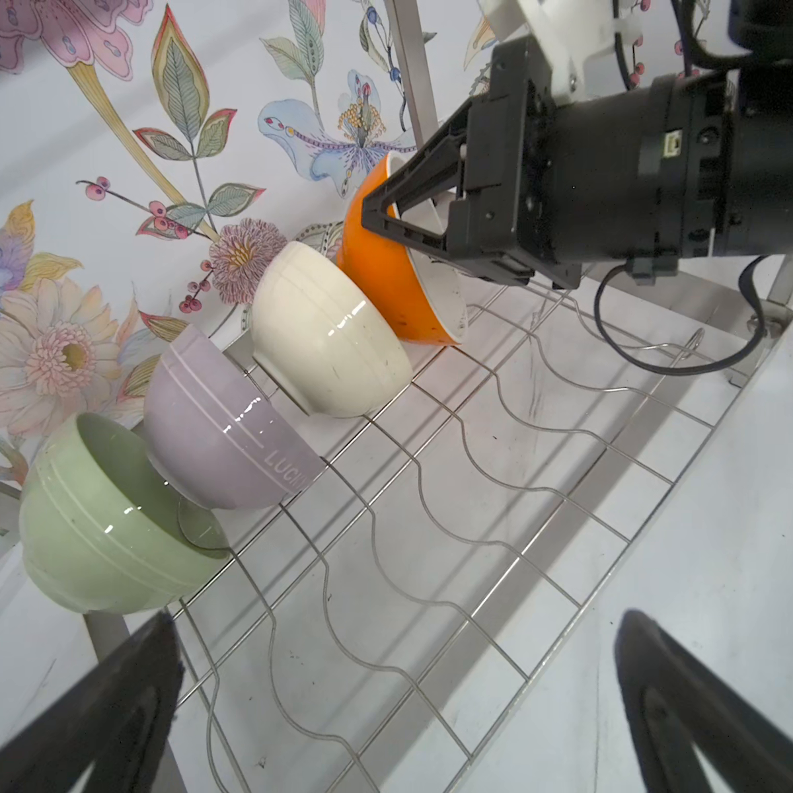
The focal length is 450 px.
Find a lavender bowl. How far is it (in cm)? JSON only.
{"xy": [230, 455], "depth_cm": 22.4}
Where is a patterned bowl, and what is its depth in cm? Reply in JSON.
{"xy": [108, 524], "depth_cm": 20.4}
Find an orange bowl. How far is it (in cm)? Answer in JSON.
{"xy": [412, 287], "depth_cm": 25.2}
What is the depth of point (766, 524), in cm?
24.1
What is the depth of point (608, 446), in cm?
28.3
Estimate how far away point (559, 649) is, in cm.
23.2
